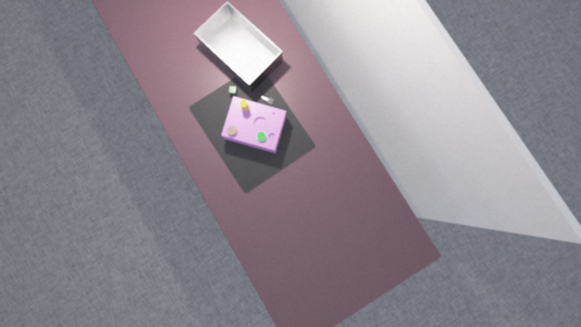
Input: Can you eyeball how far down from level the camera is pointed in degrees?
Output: 84 degrees
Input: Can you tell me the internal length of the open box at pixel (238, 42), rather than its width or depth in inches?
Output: 9.8 inches
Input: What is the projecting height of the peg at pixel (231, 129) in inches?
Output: 0.4 inches
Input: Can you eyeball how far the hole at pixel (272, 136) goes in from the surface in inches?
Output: 0.2 inches
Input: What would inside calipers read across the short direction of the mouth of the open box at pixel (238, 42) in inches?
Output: 5.9 inches
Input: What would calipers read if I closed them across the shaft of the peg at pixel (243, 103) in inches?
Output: 1.0 inches
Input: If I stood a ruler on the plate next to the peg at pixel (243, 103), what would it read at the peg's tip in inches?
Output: 1.6 inches
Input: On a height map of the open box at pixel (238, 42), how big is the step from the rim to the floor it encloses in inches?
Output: 2.9 inches
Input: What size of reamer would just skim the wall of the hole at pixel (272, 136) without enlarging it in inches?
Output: 0.9 inches
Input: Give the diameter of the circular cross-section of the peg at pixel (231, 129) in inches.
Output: 1.3 inches
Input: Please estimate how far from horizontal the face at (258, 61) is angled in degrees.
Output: 0 degrees
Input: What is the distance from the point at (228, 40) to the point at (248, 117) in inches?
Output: 12.5 inches
